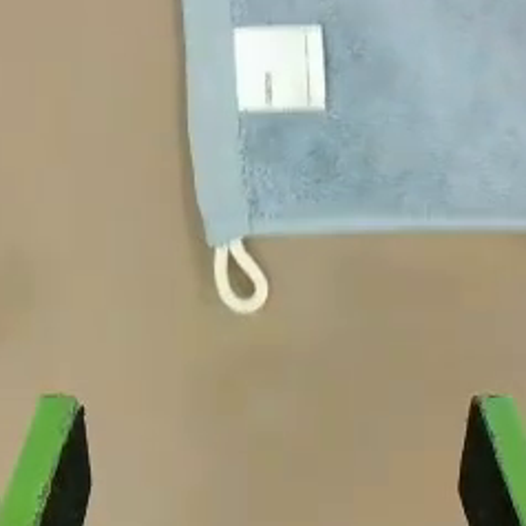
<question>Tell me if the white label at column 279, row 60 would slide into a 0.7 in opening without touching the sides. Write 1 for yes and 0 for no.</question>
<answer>0</answer>
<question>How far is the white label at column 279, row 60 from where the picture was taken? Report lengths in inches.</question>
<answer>11.6 in</answer>
